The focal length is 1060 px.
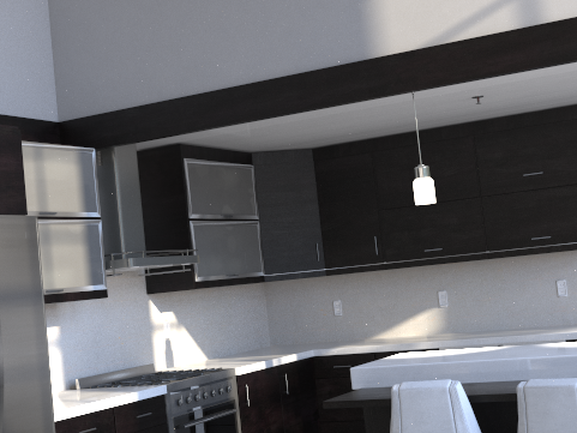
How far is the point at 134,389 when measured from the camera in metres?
5.49

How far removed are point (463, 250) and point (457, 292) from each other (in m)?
0.47

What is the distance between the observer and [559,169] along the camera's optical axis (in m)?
6.78

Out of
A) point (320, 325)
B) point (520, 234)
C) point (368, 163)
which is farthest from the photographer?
point (320, 325)

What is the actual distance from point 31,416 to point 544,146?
377 centimetres

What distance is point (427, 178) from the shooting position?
515 centimetres

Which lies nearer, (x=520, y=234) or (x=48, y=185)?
(x=48, y=185)

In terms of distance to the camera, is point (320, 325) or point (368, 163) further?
point (320, 325)

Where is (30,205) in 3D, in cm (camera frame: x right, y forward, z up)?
(-128, 525, 5)

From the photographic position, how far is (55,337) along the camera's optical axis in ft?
19.2

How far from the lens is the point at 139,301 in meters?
6.61

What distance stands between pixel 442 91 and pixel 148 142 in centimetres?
184

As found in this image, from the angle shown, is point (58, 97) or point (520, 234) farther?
point (520, 234)

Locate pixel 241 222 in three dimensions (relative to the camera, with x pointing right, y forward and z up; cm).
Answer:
(-32, 714, -4)

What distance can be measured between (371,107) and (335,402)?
88.7 inches

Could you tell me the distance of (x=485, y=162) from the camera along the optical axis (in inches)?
275

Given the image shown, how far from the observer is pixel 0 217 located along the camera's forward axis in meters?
4.55

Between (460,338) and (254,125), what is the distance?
192 centimetres

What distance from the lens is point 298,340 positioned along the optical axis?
26.1 feet

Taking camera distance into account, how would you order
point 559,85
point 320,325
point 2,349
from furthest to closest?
point 320,325 → point 559,85 → point 2,349

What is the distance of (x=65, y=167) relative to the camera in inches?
218

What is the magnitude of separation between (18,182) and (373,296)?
11.5 feet

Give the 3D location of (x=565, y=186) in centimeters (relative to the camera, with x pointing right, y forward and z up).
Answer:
(175, 676, 19)
